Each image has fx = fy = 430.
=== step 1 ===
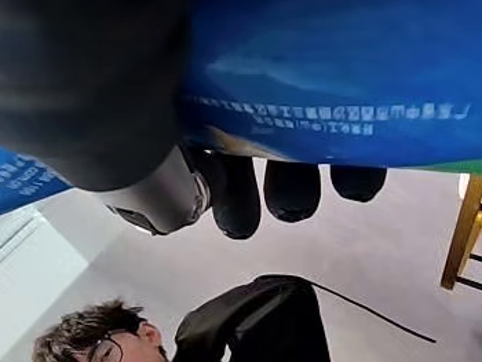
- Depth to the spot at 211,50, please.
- Approximately 7.6 cm
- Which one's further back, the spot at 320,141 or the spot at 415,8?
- The spot at 320,141
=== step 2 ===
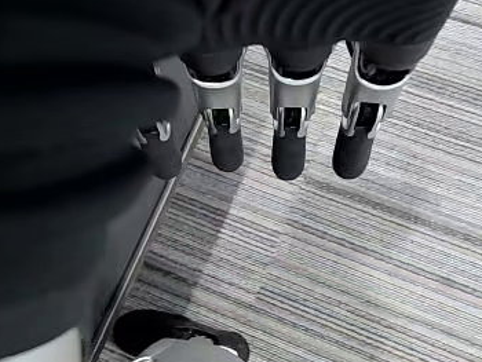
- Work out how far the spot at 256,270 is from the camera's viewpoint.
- Approximately 61.2 cm
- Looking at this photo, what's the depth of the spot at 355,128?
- Approximately 16.6 cm
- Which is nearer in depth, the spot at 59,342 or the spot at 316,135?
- The spot at 59,342
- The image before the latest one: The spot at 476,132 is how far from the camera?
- Approximately 6.9 cm
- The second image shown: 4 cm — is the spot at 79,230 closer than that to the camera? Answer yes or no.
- No
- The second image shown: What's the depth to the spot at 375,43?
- Approximately 8.9 cm
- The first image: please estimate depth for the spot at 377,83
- Approximately 7.0 cm
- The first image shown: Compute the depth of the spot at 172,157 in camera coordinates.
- Approximately 8.7 cm
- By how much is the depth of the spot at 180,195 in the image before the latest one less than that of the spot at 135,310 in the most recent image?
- 51.0 cm
